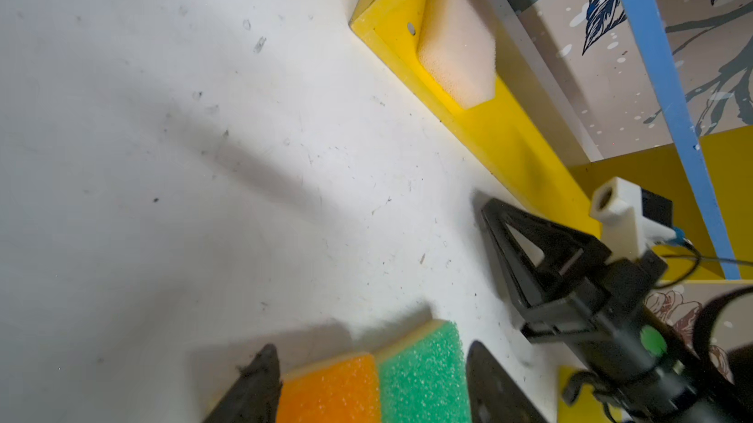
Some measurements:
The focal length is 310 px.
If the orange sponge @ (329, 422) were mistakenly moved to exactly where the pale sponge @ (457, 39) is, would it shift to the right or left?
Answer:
right
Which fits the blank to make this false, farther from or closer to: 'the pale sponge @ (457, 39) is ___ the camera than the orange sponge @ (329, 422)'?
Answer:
closer to
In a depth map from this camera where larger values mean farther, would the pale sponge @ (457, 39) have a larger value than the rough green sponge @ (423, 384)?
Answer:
yes
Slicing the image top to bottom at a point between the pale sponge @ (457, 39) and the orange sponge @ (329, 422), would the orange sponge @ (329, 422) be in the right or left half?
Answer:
left
